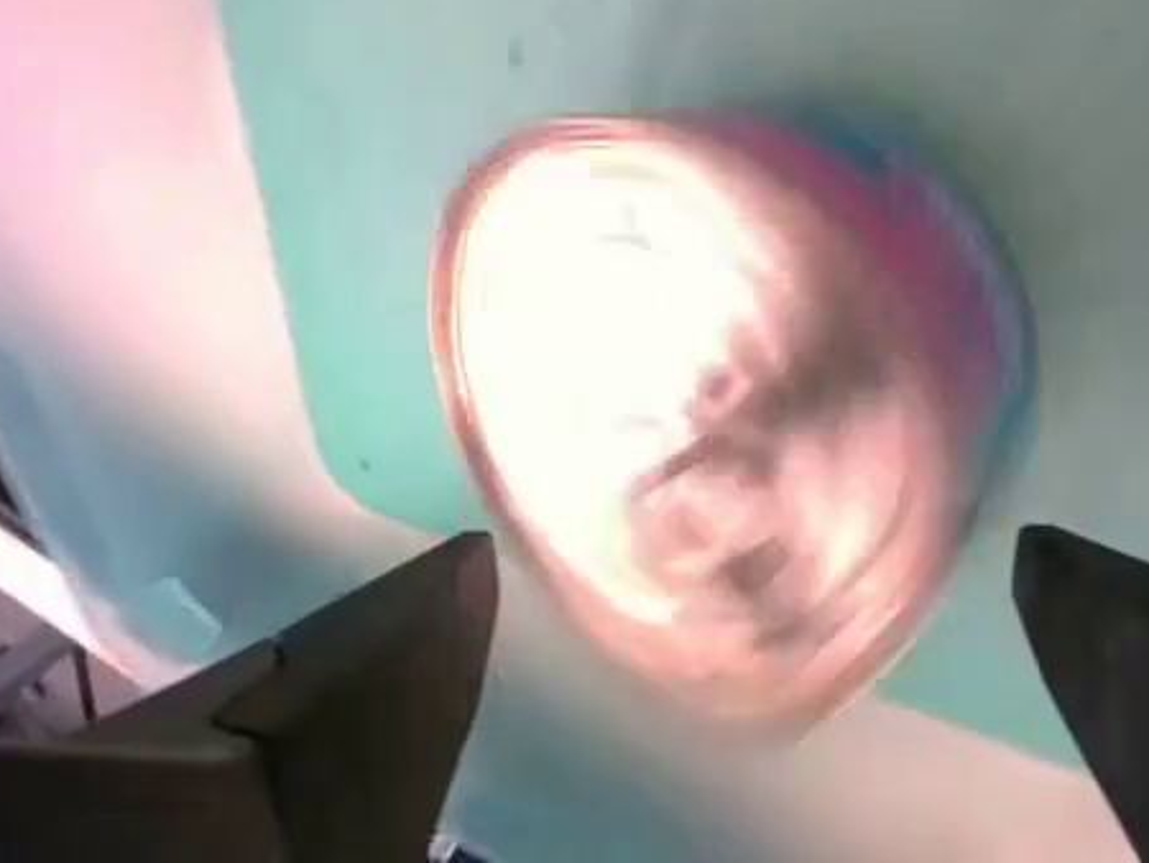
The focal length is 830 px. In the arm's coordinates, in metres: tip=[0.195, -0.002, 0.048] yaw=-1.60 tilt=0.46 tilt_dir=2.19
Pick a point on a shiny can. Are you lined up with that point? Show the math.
Shiny can: pixel (736, 404)
Spot straight below the gripper: (793, 468)
Error right in the picture ~ -0.010 m
Error up in the picture ~ 0.009 m
Picture right, in the arm's axes = (cos(yaw), sin(yaw)) = (cos(-1.60), sin(-1.60)) = (-0.029, -1.000)
Picture up, in the arm's axes = (-sin(yaw), cos(yaw)) = (1.000, -0.029)
Move = error right * picture right + error up * picture up = -0.010 * (-0.029, -1.000) + 0.009 * (1.000, -0.029) = (0.009, 0.010) m
New position = tip + move = (0.195, -0.002) + (0.009, 0.010) = (0.204, 0.008) m
Length of the move = sqrt(0.009**2 + 0.010**2) = 0.013 m
Lined up (within 0.02 m)? 0.013 < 0.02, so yes
